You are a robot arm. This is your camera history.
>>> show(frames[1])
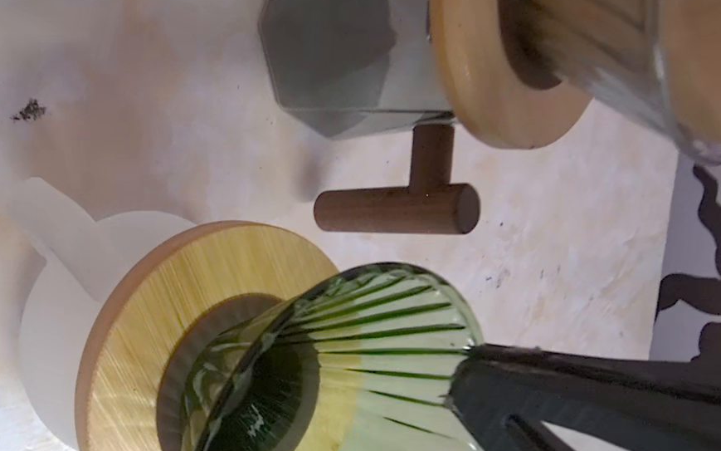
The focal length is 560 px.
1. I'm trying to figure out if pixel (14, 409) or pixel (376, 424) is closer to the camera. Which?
Pixel (376, 424).
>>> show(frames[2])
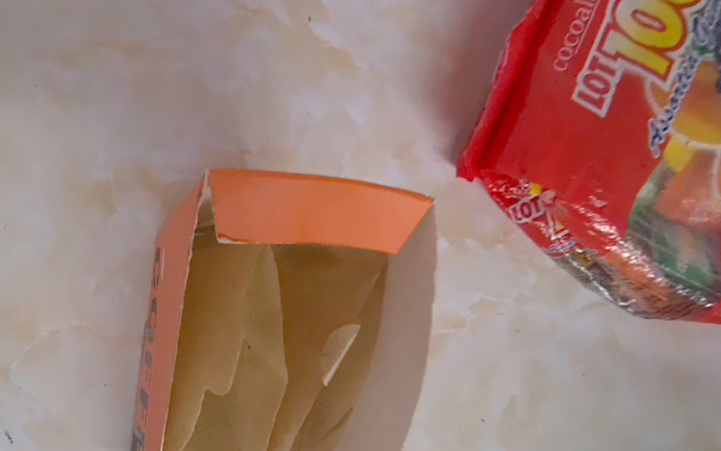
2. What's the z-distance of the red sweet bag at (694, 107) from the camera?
0.255 meters.
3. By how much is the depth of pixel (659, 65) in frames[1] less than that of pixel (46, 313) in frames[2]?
0.029 meters.
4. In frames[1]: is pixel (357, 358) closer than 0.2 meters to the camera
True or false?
True.
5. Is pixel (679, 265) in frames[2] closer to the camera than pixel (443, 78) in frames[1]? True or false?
False.
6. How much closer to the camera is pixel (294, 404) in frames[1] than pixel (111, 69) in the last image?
0.038 meters.
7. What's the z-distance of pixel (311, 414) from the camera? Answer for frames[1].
0.176 meters.
